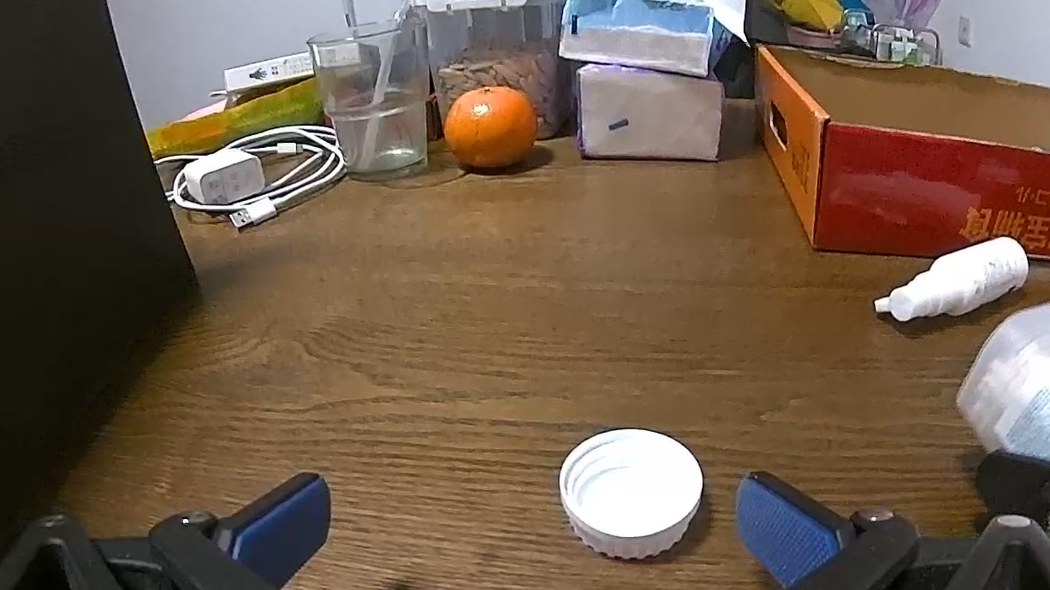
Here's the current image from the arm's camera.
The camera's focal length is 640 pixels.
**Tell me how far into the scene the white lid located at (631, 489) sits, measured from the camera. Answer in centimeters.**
18.0 cm

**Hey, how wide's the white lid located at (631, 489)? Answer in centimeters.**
4.1 cm

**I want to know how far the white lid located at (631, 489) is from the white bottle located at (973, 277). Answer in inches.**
7.8 in

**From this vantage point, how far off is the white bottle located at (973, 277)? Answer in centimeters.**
24.5 cm

